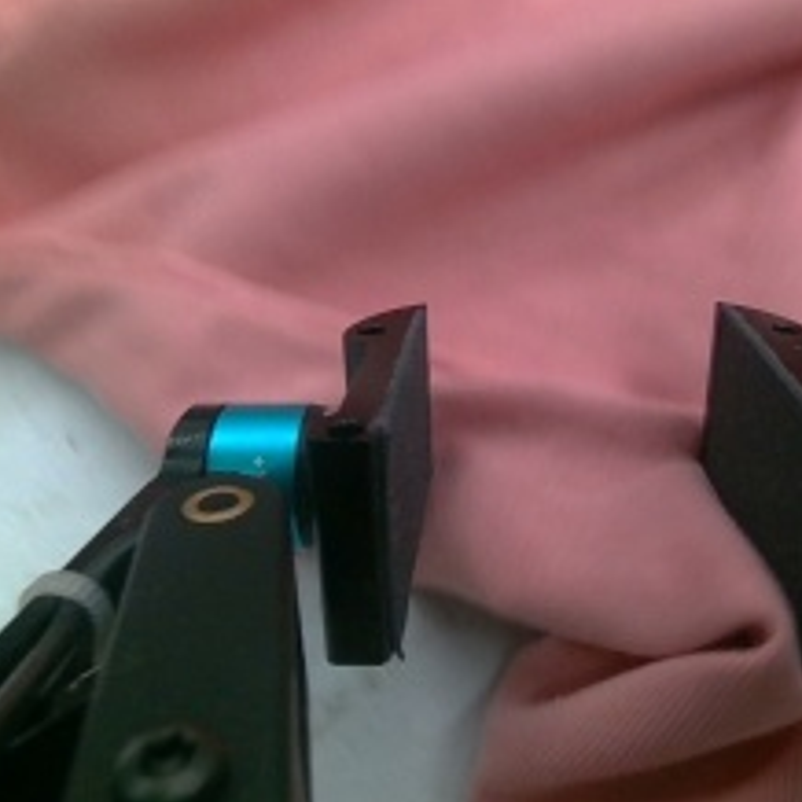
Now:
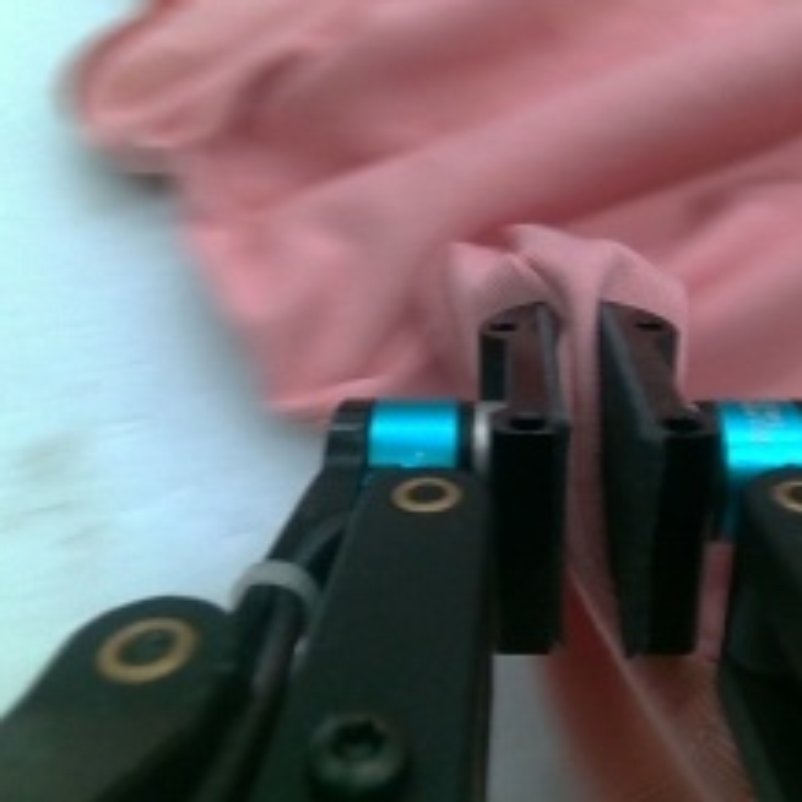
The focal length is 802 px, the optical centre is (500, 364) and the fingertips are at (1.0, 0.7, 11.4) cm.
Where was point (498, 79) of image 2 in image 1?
[266, 61]
